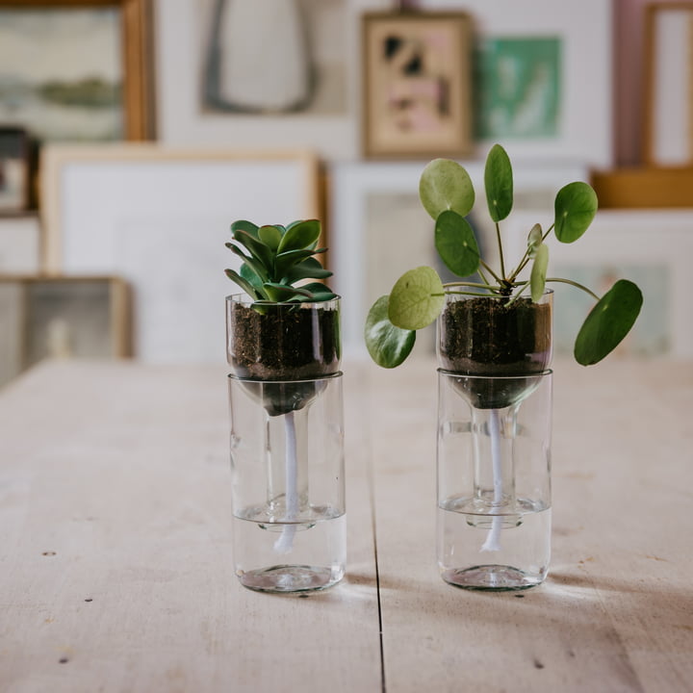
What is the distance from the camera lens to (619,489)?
93cm

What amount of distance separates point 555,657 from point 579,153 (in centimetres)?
252

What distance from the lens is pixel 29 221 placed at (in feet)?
9.41

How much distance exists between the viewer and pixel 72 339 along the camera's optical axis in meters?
2.87

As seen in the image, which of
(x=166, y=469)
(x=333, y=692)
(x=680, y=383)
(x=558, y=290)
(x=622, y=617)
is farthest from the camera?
(x=558, y=290)

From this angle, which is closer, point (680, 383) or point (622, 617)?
point (622, 617)

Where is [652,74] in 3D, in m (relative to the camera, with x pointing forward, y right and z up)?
(2.80, 0.95, 0.84)

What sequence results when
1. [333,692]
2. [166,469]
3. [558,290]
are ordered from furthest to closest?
[558,290], [166,469], [333,692]

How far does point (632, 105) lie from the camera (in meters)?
2.89

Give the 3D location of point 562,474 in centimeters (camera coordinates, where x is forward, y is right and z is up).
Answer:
(100, 24, -14)

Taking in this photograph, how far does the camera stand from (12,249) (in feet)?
9.37

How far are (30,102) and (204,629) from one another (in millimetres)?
2684

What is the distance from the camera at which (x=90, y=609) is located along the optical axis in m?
0.61

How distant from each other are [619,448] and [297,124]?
198 centimetres

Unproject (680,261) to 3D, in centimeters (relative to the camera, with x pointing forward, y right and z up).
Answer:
(281, 104, 26)

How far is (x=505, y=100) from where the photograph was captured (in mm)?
2820

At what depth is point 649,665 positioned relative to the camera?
0.52m

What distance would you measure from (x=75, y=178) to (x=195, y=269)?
47 cm

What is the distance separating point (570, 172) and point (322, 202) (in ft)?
2.57

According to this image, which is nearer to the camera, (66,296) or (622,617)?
(622,617)

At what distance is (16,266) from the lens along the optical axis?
9.40 ft

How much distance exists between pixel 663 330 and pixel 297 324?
2436mm

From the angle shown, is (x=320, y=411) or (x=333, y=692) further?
(x=320, y=411)
